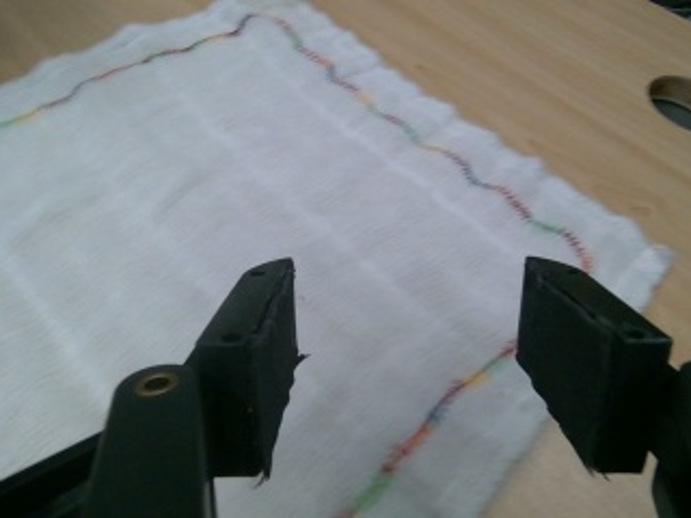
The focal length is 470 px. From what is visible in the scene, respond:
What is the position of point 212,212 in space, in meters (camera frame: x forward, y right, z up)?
(0.200, -0.055, 0.020)

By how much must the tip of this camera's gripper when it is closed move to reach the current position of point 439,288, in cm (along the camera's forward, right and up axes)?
(7.5, 2.3, -0.5)

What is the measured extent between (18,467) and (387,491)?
0.11m

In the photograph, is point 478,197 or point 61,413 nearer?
point 61,413

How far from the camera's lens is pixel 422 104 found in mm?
243

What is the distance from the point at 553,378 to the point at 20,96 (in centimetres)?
26.1

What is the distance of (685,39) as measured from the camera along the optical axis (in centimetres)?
29.2

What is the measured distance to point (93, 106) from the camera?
228mm

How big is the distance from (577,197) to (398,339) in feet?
0.38

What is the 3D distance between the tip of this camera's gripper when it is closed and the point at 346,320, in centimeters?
6.9

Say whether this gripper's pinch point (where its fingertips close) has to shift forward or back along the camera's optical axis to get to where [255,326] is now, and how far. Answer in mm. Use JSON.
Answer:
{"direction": "back", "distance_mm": 40}

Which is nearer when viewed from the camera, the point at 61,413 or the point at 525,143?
the point at 61,413

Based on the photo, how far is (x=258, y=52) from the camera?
0.842ft

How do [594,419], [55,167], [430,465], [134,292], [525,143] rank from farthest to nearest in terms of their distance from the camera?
[525,143]
[55,167]
[134,292]
[430,465]
[594,419]

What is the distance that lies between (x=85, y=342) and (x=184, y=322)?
33 mm

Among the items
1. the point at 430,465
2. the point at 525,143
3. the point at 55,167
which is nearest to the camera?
the point at 430,465

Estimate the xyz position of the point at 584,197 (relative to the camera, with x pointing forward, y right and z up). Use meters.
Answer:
(0.216, 0.113, 0.029)

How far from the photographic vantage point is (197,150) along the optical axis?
0.22 metres

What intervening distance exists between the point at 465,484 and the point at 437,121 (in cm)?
16.8

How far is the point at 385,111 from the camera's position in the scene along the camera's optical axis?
23.9 centimetres

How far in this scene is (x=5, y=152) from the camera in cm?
21.1

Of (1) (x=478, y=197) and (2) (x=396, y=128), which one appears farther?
(2) (x=396, y=128)

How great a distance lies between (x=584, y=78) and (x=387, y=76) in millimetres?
116

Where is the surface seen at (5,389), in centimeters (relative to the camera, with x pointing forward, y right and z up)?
(15.8, -11.1, -4.3)

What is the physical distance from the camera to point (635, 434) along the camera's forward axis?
0.217 ft

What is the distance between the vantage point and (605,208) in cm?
21.3

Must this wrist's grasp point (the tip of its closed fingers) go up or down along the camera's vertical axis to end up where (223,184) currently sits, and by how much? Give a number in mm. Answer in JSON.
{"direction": "up", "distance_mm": 39}
